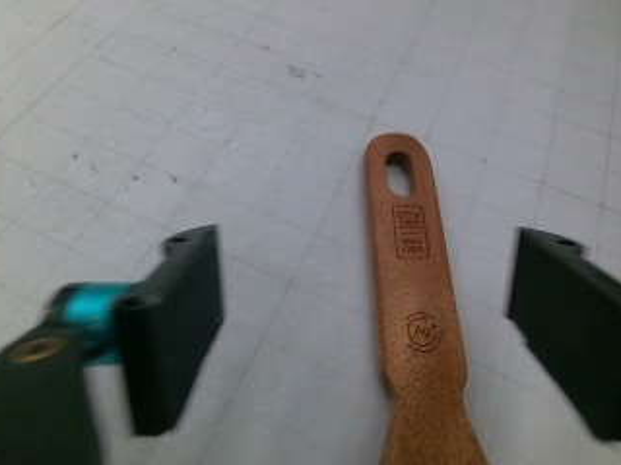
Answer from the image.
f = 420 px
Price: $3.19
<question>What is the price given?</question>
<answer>$3.19</answer>
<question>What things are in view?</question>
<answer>A brown wooden utensil, black gripper parts with a teal piece, and a pale surface with grid lines are in view.</answer>
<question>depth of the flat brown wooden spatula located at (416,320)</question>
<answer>12.5 centimeters.</answer>
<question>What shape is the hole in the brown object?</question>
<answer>The hole is an elongated oval.</answer>
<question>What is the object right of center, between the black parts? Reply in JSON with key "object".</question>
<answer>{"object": "wooden utensil"}</answer>
